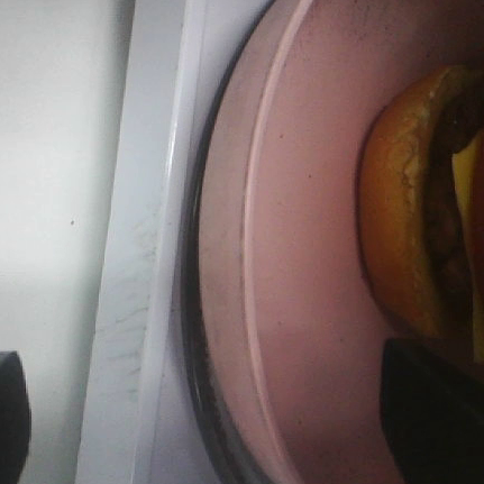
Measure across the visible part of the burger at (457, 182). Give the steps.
Physical span ≈ 10.1 cm
Opposite edges: (457, 65), (457, 337)
Span in pixels = 337 - 65 = 272 px
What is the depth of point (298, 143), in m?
0.190
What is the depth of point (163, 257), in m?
0.163
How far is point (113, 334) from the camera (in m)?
0.174
